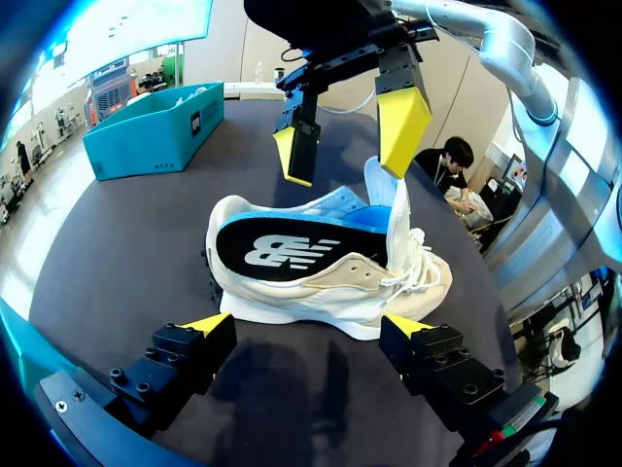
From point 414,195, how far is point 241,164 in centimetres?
39.4

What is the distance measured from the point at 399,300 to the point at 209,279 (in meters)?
0.214

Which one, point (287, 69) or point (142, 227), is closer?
point (142, 227)

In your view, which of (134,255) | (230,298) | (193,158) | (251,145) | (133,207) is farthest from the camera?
(251,145)

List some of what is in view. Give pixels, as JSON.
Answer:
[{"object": "shoe", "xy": [321, 293]}]

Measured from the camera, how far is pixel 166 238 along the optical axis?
0.249m

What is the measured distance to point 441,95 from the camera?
1.501 metres

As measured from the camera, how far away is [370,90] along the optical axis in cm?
161.0

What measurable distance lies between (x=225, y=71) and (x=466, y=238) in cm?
243.1

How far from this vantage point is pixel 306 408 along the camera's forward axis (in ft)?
0.495

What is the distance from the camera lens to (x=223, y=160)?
1.310 feet

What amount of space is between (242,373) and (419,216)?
406 millimetres

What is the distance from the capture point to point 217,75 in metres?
1.523

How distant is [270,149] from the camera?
456mm

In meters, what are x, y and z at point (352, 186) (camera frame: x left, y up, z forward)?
(-0.087, 0.104, 0.401)

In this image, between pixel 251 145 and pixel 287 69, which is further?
pixel 287 69

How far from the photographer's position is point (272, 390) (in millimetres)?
159

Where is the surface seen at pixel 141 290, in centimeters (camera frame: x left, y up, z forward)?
(21.5, -6.7, 19.2)
